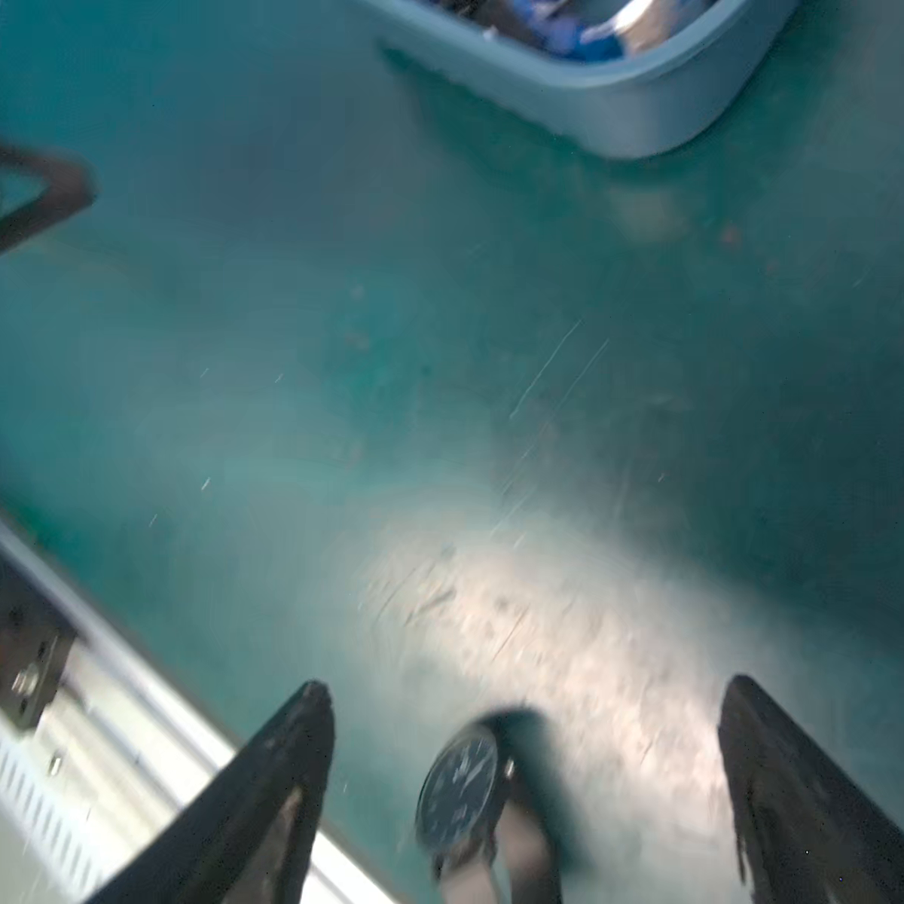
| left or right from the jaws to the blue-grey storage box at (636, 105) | right |
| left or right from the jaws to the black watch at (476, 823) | left |
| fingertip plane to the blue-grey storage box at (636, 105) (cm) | 13.3 |
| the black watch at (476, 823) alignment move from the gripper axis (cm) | left: 1.7 and down: 9.6 |
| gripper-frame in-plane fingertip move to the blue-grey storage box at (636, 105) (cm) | right: 3.5 and up: 10.4 |
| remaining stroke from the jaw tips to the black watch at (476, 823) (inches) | 1.4 |
